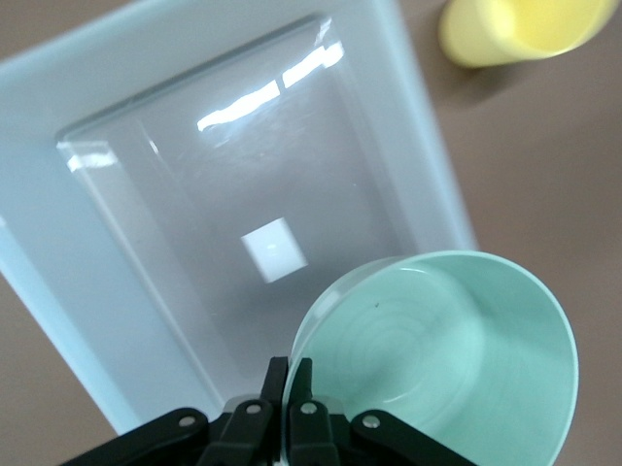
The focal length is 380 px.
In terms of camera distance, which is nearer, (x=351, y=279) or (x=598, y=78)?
(x=351, y=279)

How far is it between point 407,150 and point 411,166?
0.013 meters

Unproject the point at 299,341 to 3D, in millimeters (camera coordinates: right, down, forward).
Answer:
(-6, 43, 157)

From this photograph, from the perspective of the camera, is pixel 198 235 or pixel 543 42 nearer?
pixel 543 42

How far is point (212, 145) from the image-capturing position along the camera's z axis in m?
0.290

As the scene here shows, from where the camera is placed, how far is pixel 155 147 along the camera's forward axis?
0.286m

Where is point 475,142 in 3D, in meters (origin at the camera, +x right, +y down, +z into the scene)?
(0.132, -0.078, 0.306)

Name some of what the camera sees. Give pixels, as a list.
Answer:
- clear bin (126, 291)
- cup (514, 30)

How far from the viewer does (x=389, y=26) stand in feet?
0.911

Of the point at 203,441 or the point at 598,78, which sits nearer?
the point at 203,441

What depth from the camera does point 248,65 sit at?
0.277 meters

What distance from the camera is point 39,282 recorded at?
0.209m

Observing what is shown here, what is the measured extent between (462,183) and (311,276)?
148 mm

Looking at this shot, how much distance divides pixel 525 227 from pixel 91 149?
14.18 inches

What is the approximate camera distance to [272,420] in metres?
0.120

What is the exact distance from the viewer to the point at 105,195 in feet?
0.958

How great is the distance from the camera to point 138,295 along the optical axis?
30.1 cm

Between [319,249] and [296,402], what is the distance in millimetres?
198
